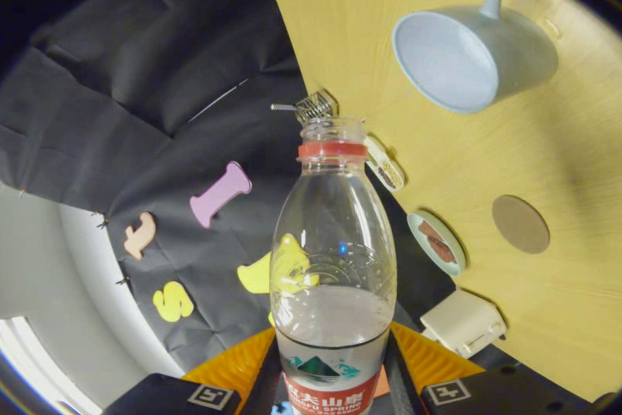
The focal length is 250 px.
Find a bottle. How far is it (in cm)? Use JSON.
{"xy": [333, 260], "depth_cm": 9.6}
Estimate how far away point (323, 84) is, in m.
0.535
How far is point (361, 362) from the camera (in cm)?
10.0
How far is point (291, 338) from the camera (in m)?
0.100
